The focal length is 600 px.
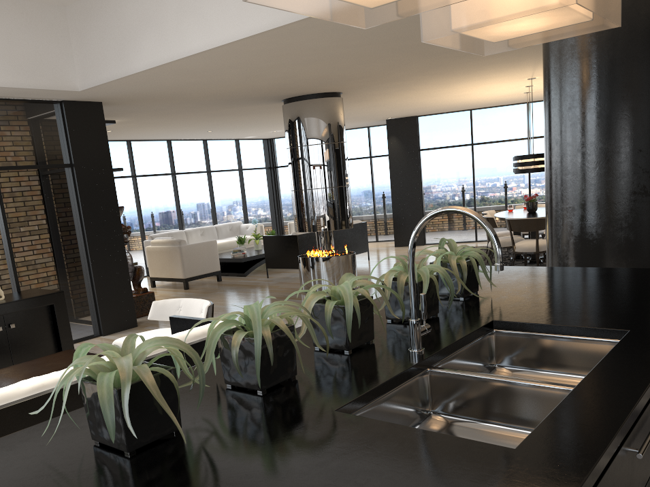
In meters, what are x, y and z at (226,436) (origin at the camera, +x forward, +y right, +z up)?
(1.25, -0.21, -0.41)

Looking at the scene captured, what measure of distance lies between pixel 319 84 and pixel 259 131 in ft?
18.6

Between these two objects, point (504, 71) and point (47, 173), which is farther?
point (504, 71)

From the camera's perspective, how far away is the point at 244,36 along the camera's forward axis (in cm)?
489

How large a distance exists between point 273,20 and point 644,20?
2.50 meters

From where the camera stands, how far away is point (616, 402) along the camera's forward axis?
1.25 metres

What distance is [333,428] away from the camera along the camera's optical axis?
4.06ft

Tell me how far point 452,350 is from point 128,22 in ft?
16.8

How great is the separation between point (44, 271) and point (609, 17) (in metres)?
6.23

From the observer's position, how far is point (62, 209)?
692cm

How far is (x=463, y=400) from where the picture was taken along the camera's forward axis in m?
1.62

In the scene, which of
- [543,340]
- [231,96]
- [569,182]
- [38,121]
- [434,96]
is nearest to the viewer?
[543,340]

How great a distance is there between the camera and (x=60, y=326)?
19.8 feet

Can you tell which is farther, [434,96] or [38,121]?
[434,96]

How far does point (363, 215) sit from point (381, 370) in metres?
13.3

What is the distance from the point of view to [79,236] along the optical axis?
23.2 ft

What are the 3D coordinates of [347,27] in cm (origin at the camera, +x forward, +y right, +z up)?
(489, 17, 168)

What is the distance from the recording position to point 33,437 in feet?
4.39

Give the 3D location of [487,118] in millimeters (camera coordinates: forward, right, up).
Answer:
(12639, 3324, 2532)

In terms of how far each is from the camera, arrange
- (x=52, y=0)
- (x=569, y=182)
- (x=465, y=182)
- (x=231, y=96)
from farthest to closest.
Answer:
1. (x=465, y=182)
2. (x=231, y=96)
3. (x=52, y=0)
4. (x=569, y=182)

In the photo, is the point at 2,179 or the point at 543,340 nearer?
the point at 543,340

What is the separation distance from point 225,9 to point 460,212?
13.2 ft

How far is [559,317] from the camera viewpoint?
198cm
